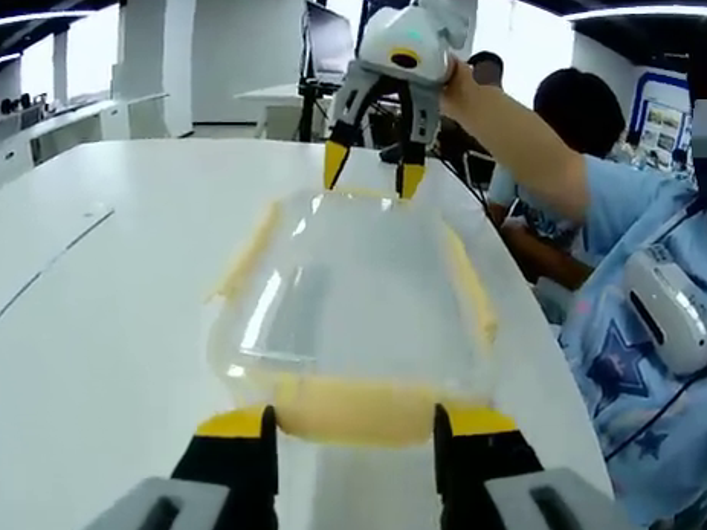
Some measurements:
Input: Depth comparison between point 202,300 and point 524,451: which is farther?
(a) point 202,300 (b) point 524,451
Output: (a)
